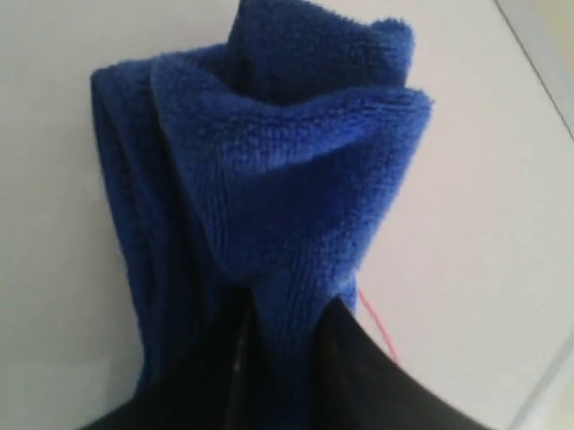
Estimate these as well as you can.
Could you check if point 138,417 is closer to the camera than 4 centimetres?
no
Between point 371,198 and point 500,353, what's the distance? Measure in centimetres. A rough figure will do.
15 centimetres or so.
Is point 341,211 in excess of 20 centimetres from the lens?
no
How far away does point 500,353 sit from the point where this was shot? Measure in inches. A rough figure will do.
8 inches, roughly.
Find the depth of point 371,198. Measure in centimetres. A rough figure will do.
10 centimetres or so.
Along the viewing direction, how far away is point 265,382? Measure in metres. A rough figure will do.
0.10 metres.
